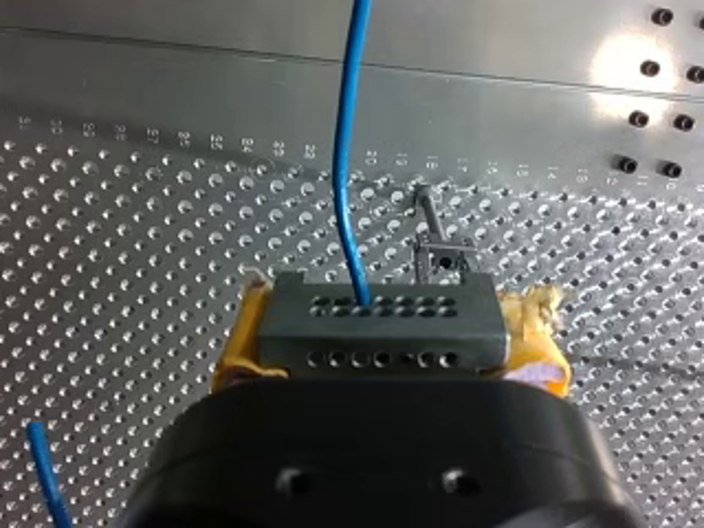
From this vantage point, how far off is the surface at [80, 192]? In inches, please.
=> Its depth is about 18.8 in.
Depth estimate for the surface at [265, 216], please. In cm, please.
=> Close to 47.7 cm.
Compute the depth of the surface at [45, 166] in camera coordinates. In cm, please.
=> The depth is 47.3 cm.
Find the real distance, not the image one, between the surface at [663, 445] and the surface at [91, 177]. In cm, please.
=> My estimate is 48.6 cm.
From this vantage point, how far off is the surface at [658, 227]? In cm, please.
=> 46.5 cm from the camera.
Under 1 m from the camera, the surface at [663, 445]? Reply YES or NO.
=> YES
